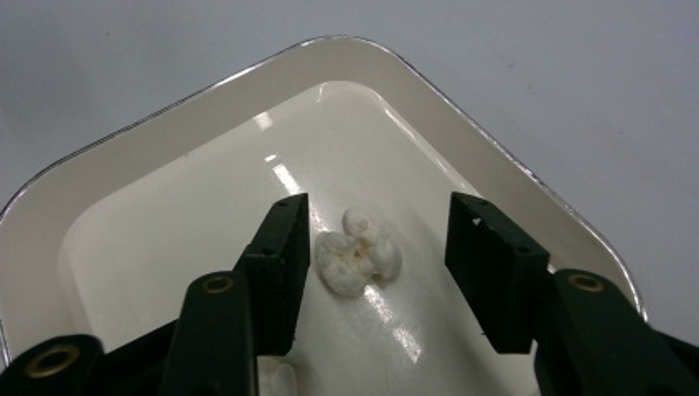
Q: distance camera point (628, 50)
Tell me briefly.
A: 165 mm, roughly.
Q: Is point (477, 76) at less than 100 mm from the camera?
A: Nope.
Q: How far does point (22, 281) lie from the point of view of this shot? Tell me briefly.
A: Roughly 107 mm from the viewpoint.
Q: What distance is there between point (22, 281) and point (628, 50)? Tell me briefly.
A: They're about 254 mm apart.
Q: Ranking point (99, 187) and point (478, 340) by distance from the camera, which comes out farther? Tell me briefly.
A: Point (99, 187) is the more distant one.
